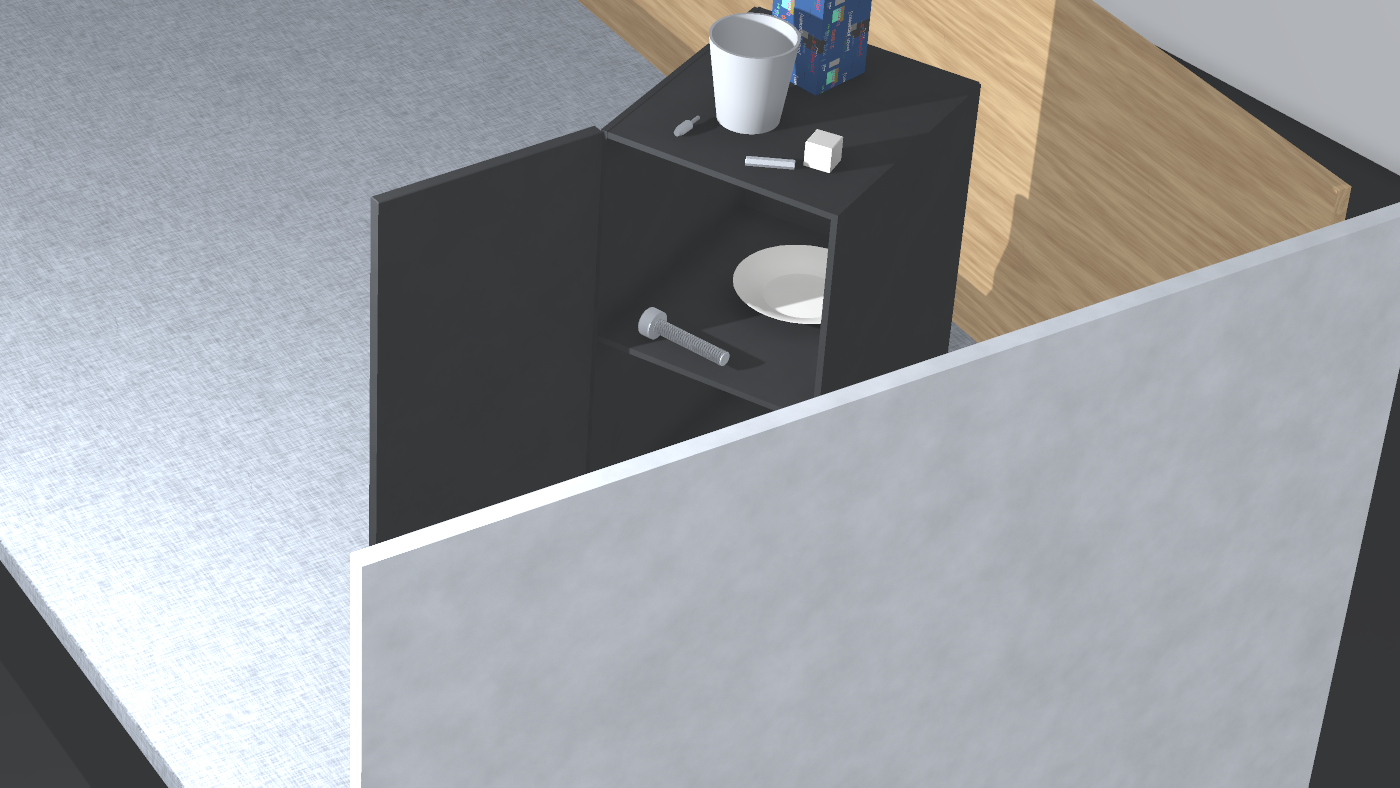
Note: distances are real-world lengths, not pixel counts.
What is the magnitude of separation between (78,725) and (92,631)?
4.271ft

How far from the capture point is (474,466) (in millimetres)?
3547

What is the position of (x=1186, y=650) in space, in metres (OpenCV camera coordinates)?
(0.487, 0.257, 3.468)

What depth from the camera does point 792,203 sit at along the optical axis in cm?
333.1

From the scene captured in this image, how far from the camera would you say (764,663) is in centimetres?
310.7

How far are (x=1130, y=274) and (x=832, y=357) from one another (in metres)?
0.660

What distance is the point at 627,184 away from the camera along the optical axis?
11.452 feet

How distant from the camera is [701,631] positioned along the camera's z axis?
9.958 feet

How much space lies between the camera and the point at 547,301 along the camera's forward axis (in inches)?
137.24

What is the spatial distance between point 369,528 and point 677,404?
43.4 centimetres

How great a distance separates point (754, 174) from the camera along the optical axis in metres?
3.360

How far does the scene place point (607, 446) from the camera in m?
3.670

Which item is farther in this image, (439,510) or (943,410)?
(439,510)

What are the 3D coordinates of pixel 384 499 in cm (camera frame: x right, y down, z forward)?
(-31.8, 10.6, 349.3)

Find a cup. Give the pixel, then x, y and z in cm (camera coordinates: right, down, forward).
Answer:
(751, 69), at (5.0, -31.5, 336.4)

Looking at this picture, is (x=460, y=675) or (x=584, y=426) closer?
(x=460, y=675)

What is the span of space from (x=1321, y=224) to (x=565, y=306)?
0.810 m

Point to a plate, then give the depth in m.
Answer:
(784, 282), 3.643 m

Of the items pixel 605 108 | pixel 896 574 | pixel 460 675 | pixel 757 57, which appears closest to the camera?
pixel 460 675
